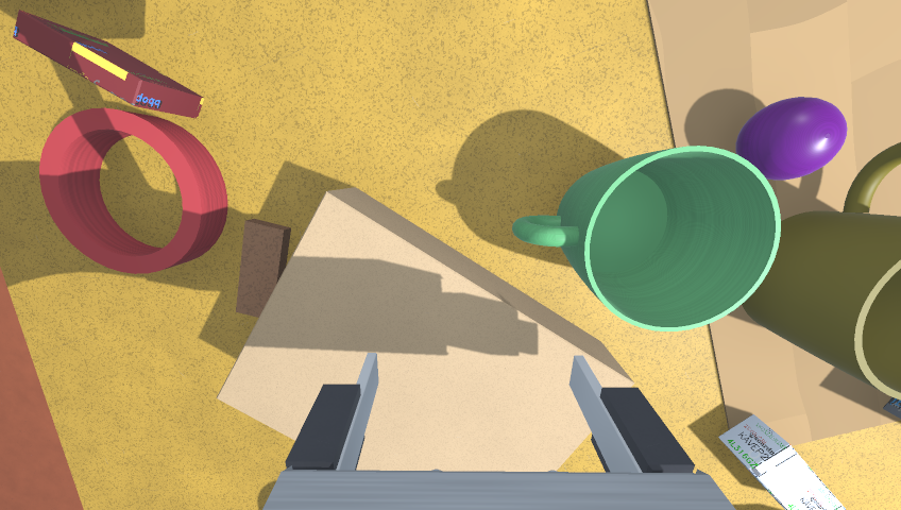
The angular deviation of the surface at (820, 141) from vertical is 81°.
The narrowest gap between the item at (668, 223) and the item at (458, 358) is 3 centimeters.
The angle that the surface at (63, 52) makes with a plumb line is 90°.
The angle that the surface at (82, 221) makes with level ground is 89°.
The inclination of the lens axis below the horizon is 76°.
